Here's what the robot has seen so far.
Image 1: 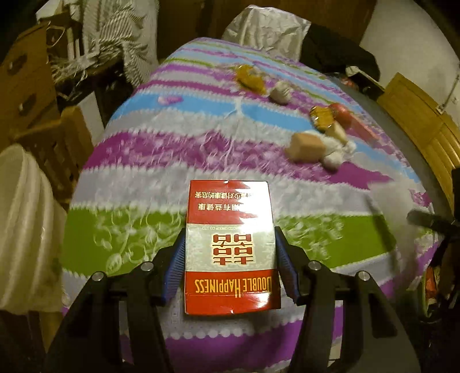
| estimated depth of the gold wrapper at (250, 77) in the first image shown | 33 centimetres. |
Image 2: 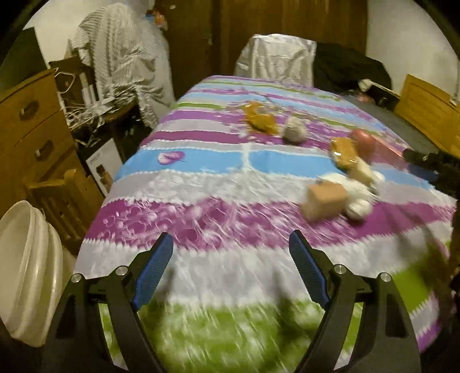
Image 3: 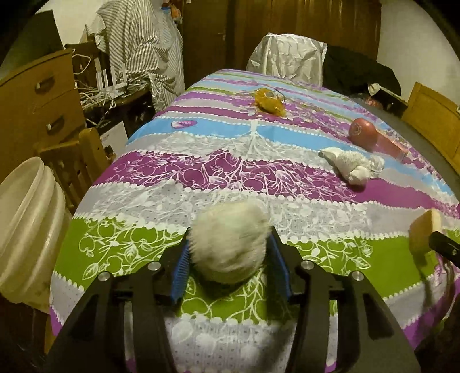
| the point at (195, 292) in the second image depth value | 11 centimetres. |
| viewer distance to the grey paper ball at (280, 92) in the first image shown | 31 centimetres. |
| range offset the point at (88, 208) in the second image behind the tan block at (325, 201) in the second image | 5 centimetres. |
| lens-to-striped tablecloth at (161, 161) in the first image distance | 17 centimetres. |
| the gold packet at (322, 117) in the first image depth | 31 centimetres. |
